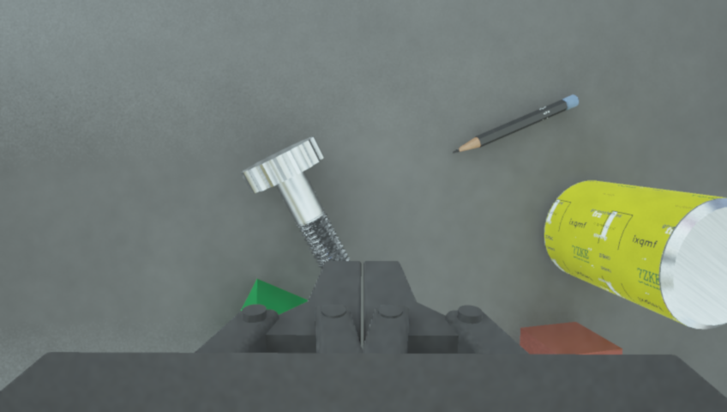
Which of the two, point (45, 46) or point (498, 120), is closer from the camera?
point (45, 46)

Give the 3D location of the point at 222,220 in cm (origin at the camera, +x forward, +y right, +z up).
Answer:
(28.9, -9.0, -0.9)

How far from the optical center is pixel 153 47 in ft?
0.87

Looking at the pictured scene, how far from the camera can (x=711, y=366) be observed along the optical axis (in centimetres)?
40.2

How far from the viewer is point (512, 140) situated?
32.6cm

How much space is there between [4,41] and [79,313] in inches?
6.32

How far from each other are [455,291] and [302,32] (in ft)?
0.68

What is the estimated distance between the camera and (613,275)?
27.7 cm

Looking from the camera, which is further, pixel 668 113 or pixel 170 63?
pixel 668 113

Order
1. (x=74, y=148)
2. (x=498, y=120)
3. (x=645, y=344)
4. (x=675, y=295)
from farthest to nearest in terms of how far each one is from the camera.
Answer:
(x=645, y=344), (x=498, y=120), (x=74, y=148), (x=675, y=295)

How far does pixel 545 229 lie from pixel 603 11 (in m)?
0.16

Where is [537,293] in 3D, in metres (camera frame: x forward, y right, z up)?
(0.350, 0.135, -0.067)

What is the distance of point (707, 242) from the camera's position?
0.786ft

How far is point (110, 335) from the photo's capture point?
0.28m

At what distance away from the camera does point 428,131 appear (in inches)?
12.25

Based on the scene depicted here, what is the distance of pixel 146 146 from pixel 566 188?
0.962 feet

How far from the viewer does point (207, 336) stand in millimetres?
297
